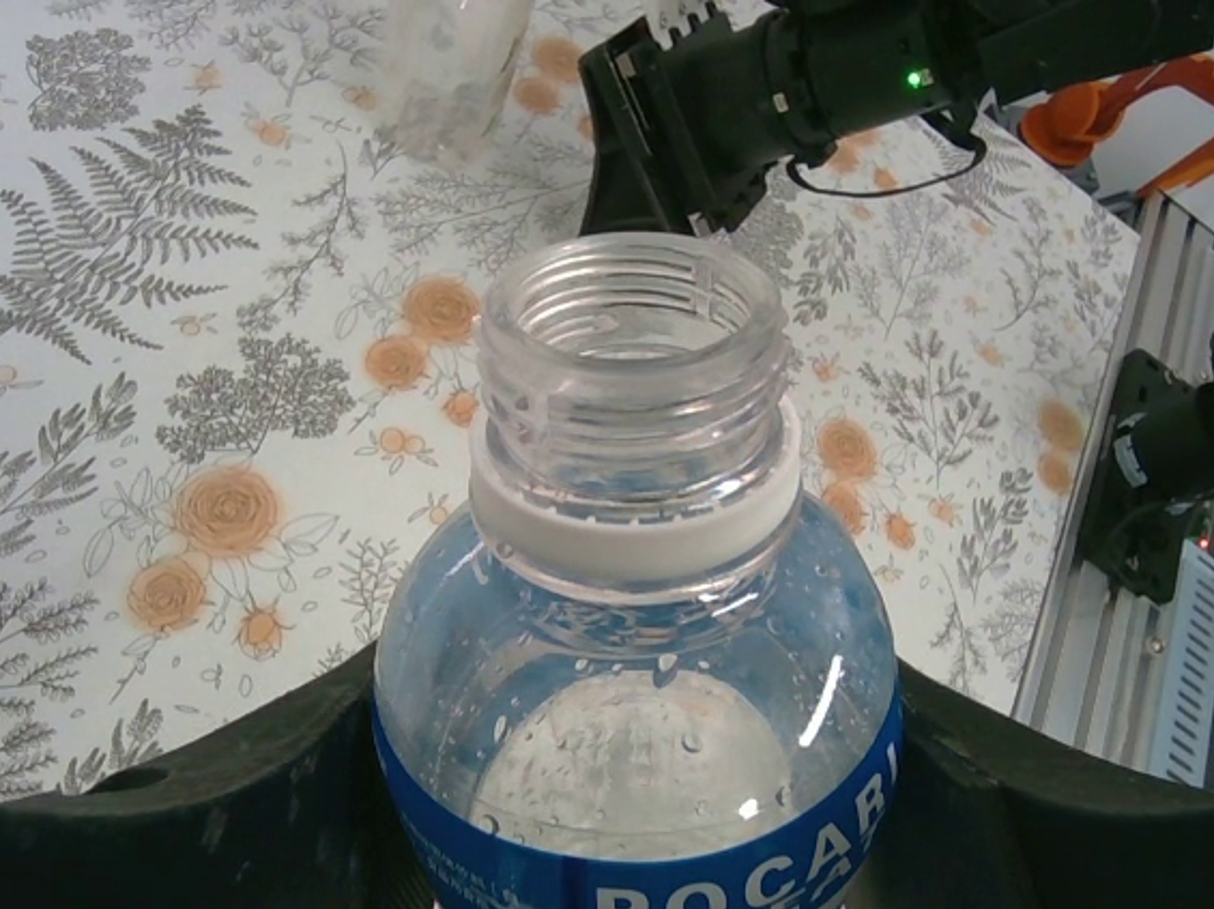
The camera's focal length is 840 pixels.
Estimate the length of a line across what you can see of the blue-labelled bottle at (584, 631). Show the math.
Physical size ≈ 6.1 cm
Edges: (383, 631), (890, 631)
Size in pixels = 890 − 383 = 507 px
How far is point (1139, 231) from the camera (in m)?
0.700
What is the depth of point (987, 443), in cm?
53.1
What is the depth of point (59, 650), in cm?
31.3
